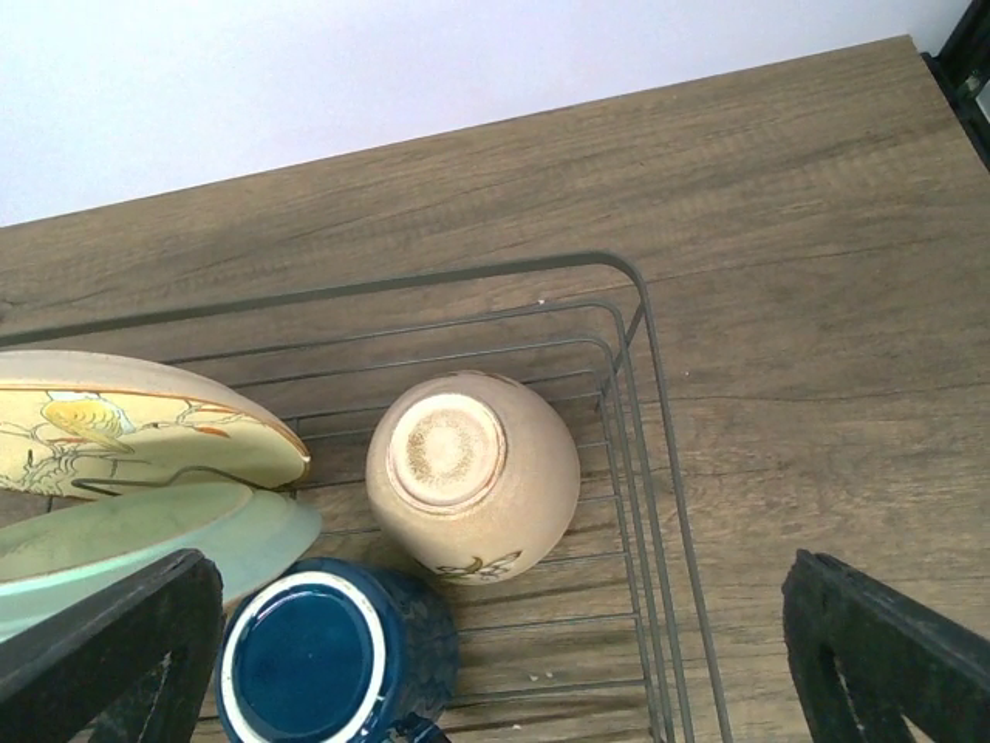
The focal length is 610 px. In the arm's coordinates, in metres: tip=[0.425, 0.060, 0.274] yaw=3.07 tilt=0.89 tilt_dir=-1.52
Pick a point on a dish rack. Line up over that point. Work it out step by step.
Dish rack: at (593, 646)
Going straight down, the gripper lands at: (572, 636)
Offset right in the picture ≈ 0.011 m
Offset up in the picture ≈ -0.005 m
Picture right, in the arm's axes = (cos(yaw), sin(yaw)) = (cos(3.07), sin(3.07)) = (-0.997, 0.072)
Picture up, in the arm's axes = (-sin(yaw), cos(yaw)) = (-0.072, -0.997)
Move = offset right · picture right + offset up · picture up = 0.011 · (-0.997, 0.072) + (-0.005) · (-0.072, -0.997) = (-0.011, 0.006) m
Target = tip + move = (0.425, 0.060) + (-0.011, 0.006) = (0.414, 0.066) m
Length of the move = √((-0.011)² + 0.006²) = 0.013 m
Lined up before the move (within 0.02 m)? 0.013 < 0.02, so yes
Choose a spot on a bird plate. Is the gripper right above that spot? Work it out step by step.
Bird plate: at (98, 426)
Going straight down, the gripper lands at: (572, 636)
Offset right in the picture ≈ -0.223 m
Offset up in the picture ≈ 0.091 m
Picture right, in the arm's axes = (cos(yaw), sin(yaw)) = (cos(3.07), sin(3.07)) = (-0.997, 0.072)
Picture up, in the arm's axes = (-sin(yaw), cos(yaw)) = (-0.072, -0.997)
Move = offset right · picture right + offset up · picture up = -0.223 · (-0.997, 0.072) + 0.091 · (-0.072, -0.997) = (0.216, -0.107) m
Target = tip + move = (0.425, 0.060) + (0.216, -0.107) = (0.641, -0.047) m
Length of the move = √(0.216² + (-0.107)²) = 0.241 m
Lined up (within 0.02 m)? 0.241 ≥ 0.02, so no
